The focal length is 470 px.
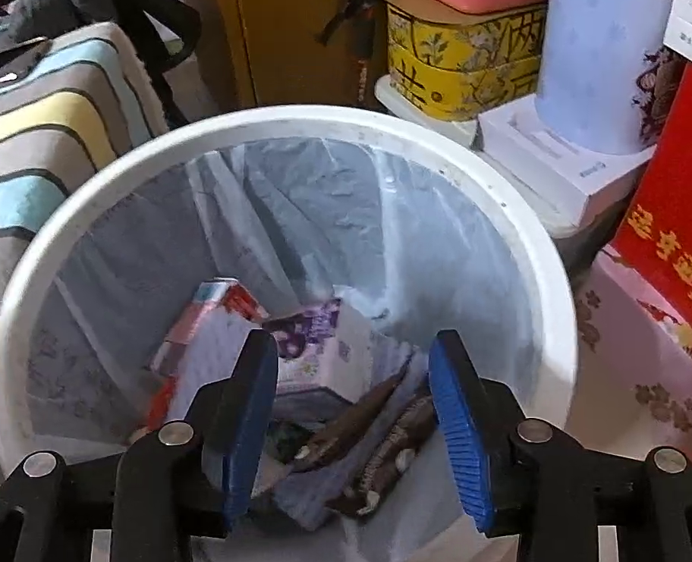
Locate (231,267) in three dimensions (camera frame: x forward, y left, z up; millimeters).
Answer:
(288, 72, 8)

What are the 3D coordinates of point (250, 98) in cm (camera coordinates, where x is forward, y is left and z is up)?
(70.2, 15.6, 29.1)

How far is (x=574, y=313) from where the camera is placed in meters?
0.151

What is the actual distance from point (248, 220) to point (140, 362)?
10.7cm

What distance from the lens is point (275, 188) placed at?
10.40 inches

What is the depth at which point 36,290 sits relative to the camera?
0.181 m

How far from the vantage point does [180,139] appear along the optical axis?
0.751ft

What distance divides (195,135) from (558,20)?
47.7 cm

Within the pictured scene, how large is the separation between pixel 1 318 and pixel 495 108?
2.019 ft

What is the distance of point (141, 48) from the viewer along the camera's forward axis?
1.860 feet

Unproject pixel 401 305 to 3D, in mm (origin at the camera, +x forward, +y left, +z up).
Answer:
(285, -34, -15)

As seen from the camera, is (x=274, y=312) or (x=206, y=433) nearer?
(x=206, y=433)

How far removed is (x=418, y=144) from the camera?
0.214 meters

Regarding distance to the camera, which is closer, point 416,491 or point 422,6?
point 416,491

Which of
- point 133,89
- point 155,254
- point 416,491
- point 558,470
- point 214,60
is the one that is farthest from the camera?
point 214,60

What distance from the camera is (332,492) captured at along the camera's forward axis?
0.656ft

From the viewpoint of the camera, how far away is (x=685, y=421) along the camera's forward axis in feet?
1.741

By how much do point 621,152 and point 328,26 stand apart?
47.0 cm

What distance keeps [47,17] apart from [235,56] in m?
0.296

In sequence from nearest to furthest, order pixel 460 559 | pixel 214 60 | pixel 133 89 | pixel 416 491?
pixel 460 559 < pixel 416 491 < pixel 133 89 < pixel 214 60

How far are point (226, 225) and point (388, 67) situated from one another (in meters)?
0.572

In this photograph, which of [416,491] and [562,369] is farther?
[416,491]

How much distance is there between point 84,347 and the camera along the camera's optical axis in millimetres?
211
